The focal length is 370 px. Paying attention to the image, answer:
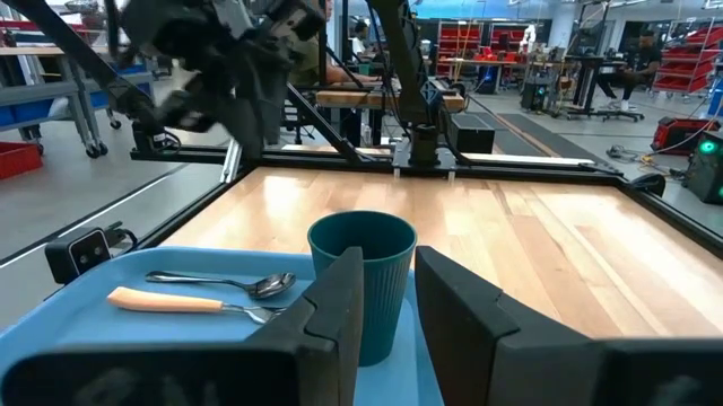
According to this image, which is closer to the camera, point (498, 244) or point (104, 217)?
point (498, 244)

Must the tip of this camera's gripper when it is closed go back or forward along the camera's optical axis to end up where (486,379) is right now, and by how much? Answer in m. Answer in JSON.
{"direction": "back", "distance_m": 0.047}

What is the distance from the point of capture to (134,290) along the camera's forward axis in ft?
1.162

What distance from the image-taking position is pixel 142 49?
0.282 m

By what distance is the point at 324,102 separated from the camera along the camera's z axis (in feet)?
5.969

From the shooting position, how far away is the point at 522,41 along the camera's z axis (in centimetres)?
443.4

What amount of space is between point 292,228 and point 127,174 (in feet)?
9.678

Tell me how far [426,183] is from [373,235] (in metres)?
0.410

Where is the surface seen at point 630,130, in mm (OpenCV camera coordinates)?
(2970, -778, 3984)

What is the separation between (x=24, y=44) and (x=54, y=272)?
365.0 cm

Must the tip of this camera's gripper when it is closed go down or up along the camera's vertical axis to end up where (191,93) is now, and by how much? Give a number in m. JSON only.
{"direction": "up", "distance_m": 0.113}

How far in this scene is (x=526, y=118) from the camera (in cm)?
444.2

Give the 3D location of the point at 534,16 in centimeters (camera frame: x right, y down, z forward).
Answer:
(211.8, -224.3, 440.9)

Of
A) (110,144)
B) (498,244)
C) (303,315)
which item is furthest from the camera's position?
(110,144)

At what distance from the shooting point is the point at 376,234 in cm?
30.7

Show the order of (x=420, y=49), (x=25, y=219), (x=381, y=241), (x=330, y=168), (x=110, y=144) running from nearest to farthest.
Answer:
(x=381, y=241), (x=420, y=49), (x=330, y=168), (x=25, y=219), (x=110, y=144)

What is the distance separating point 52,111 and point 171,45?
141.94 inches

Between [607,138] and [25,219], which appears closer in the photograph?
[25,219]

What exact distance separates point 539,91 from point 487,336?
17.150 ft

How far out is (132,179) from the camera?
278.2 centimetres

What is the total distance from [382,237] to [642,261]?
1.185 feet

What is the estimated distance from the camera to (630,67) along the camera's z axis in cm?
435.4

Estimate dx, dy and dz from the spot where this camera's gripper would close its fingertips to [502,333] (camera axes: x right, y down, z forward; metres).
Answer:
(0.013, 0.003, -0.050)

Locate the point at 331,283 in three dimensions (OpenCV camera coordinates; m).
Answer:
(-0.006, 0.017, 0.077)

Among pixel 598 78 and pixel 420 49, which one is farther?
pixel 598 78

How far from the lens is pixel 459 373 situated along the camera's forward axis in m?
0.074

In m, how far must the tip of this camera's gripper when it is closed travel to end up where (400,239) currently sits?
0.184
